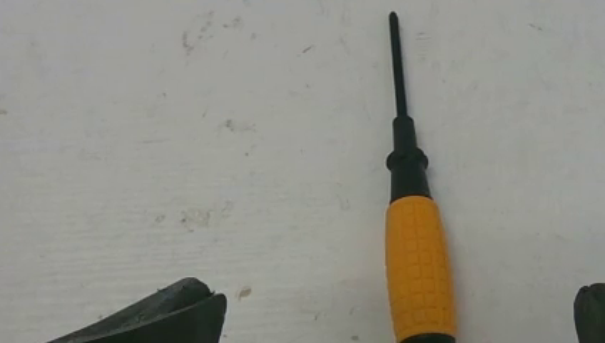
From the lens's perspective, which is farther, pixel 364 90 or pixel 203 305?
pixel 364 90

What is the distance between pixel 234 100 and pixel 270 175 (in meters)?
0.040

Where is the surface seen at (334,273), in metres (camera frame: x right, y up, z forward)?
(0.012, -0.037, 0.223)

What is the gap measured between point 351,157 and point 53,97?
12.7cm

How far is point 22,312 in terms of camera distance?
8.97 inches

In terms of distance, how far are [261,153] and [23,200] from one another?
0.295ft

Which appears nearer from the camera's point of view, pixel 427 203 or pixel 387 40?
pixel 427 203

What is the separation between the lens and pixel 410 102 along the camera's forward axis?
0.857 feet

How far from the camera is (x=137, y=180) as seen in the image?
253 mm

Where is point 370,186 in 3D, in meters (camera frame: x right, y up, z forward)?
(0.027, -0.006, 0.241)

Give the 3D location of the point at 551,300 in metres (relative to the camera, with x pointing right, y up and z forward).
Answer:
(0.089, -0.046, 0.208)

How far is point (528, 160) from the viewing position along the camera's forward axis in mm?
240

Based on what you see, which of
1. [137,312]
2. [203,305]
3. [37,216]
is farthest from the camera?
[37,216]

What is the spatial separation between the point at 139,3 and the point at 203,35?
3.7cm

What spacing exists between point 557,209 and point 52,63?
0.221 m

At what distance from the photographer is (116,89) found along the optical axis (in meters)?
0.279

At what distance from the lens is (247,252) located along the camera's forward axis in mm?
231

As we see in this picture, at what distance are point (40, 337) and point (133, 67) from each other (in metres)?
0.119

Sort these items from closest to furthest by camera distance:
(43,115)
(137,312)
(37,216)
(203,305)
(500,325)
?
(137,312) → (203,305) → (500,325) → (37,216) → (43,115)

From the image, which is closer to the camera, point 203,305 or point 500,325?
point 203,305

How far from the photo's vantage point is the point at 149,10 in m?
0.303

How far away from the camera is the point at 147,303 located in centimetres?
13.0

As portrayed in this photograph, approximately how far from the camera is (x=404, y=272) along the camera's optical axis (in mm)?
199
